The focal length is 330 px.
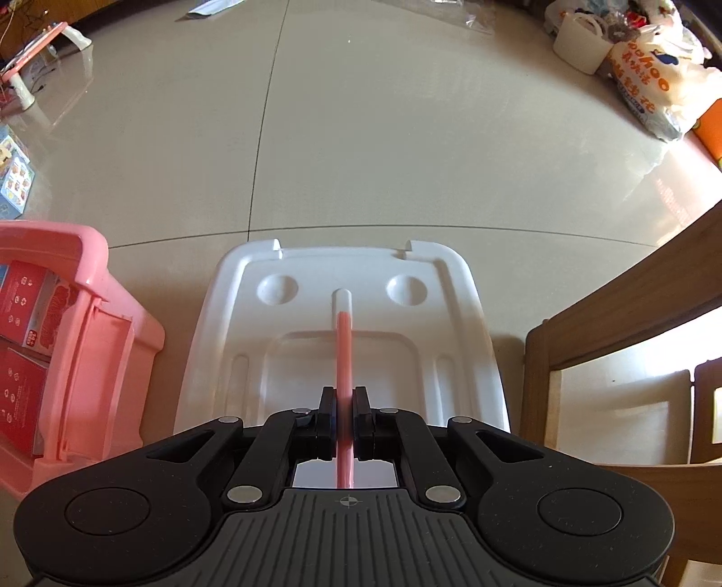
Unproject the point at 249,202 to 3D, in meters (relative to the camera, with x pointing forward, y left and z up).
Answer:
(0.361, 0.108, 0.129)

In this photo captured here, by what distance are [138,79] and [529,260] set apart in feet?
2.523

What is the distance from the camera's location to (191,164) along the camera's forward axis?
37.9 cm

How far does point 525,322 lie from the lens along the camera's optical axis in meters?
0.329

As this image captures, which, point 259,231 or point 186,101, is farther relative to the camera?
point 186,101

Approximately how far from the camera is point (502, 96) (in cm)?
45.9

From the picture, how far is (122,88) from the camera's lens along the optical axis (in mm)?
455

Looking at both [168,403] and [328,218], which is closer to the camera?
[168,403]

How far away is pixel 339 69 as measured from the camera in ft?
1.495

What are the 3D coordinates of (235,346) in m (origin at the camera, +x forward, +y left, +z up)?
(0.174, 0.058, -0.017)

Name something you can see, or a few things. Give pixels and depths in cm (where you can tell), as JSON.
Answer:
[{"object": "bin", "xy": [90, 316], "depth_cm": 16.6}, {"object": "white lid", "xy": [465, 325]}]

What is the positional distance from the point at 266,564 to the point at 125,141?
58.4cm

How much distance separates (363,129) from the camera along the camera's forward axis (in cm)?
40.4

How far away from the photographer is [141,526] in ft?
0.137

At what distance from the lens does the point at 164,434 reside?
27.8cm

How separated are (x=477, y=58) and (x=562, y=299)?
0.535m

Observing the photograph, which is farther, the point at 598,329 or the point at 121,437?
the point at 121,437

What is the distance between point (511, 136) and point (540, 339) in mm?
335
